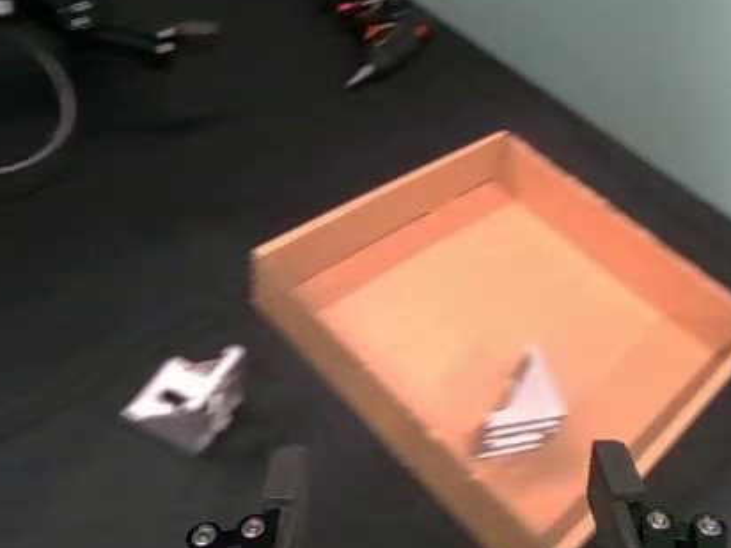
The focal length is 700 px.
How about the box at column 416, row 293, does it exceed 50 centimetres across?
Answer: nope
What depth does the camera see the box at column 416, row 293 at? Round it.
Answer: 40 centimetres
